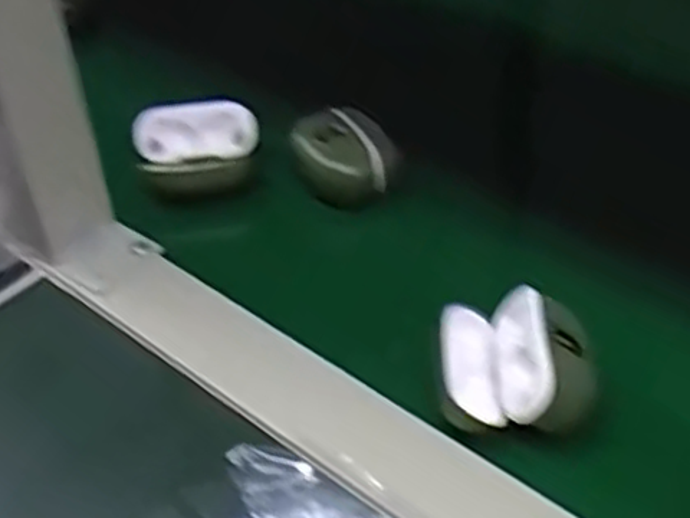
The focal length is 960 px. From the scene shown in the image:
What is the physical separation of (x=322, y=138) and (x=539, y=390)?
186 mm

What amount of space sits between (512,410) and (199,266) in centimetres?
21.9

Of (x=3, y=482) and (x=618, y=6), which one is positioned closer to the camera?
(x=3, y=482)

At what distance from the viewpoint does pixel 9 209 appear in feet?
1.472

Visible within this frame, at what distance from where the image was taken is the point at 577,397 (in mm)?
359

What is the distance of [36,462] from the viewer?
0.389 meters

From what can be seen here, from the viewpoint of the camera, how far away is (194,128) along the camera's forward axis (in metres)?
0.508

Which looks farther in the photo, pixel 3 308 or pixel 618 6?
pixel 618 6

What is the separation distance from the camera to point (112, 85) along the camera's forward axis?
2.279 feet

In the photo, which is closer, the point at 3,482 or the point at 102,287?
the point at 3,482

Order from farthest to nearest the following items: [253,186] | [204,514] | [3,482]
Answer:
[253,186] > [3,482] > [204,514]

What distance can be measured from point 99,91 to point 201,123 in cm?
21.3

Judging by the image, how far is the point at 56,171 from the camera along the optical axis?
442 mm

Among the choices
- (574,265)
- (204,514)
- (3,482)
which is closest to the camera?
(204,514)

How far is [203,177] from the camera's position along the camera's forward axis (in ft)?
1.645

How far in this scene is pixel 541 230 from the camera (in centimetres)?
79.0

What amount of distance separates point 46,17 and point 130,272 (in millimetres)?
119

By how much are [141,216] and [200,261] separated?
1.58 inches

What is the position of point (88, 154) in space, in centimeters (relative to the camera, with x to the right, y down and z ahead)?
(-12.0, -4.9, 45.1)

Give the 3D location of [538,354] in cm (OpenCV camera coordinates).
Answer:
(7.2, 3.6, 36.0)

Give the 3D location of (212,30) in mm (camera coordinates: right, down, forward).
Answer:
(-100, -172, 726)

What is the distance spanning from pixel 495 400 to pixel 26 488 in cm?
19.0

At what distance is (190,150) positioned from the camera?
19.84 inches
